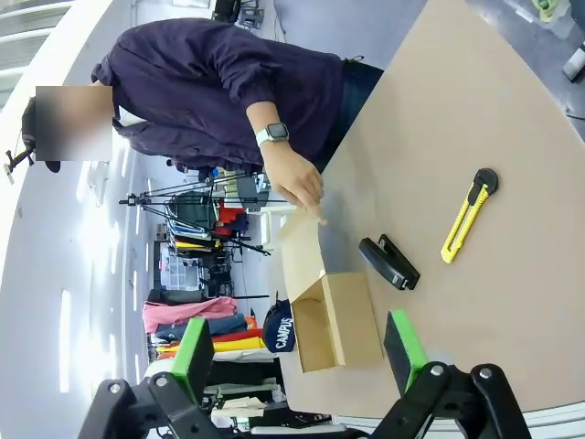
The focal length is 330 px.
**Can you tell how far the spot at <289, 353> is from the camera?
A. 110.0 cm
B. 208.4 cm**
A.

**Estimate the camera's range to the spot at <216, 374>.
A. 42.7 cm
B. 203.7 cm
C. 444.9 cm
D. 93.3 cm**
B.

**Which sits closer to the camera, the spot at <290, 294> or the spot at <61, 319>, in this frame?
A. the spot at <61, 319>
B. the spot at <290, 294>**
B.

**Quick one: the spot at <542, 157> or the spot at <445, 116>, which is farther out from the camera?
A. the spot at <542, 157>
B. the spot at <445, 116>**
B.

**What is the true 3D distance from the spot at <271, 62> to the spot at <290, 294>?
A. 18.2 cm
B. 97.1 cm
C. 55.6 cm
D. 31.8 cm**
C.

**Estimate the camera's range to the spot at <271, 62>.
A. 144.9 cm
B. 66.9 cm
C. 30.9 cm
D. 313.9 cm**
B.

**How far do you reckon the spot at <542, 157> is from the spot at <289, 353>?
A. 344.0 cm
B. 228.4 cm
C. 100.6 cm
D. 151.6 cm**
C.

